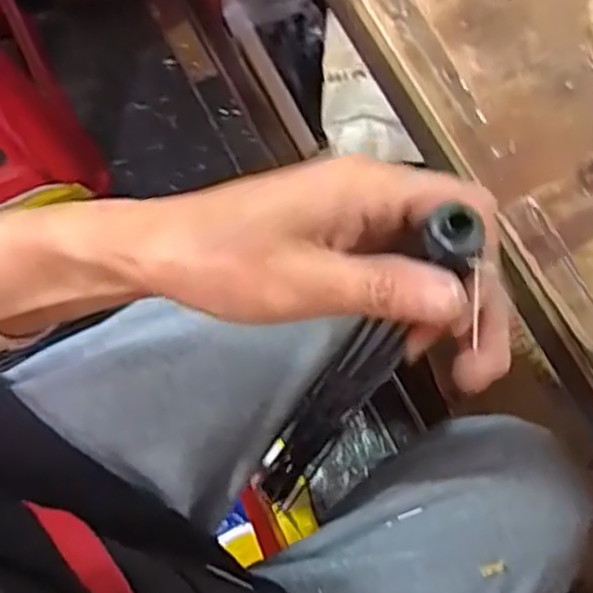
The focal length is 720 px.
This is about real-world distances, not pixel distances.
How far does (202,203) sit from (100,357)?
0.824 feet

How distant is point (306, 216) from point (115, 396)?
27.1 cm

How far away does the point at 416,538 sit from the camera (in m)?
0.478

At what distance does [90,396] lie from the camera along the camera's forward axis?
47.4cm

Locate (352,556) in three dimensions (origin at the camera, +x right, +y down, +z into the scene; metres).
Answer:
(0.039, 0.178, 0.484)

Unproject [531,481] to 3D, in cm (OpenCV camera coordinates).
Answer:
(16.5, 13.0, 48.1)

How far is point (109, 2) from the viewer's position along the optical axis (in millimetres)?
1231

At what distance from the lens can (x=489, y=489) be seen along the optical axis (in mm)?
481

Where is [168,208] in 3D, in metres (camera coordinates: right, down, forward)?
(-0.045, -0.031, 0.270)

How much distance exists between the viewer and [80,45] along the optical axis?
4.252 ft

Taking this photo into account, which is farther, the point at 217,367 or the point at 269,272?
the point at 217,367

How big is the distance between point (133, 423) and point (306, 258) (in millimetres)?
263

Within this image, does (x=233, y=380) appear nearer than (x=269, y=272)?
No

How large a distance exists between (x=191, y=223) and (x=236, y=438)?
9.83 inches

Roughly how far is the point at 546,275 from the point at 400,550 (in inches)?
8.51

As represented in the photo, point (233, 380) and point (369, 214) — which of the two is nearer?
point (369, 214)

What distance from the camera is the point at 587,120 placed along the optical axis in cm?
40.8

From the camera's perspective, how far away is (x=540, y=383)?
42.19 inches

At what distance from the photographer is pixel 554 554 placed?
0.462 meters

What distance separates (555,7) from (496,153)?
109 millimetres

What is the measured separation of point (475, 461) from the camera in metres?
0.507
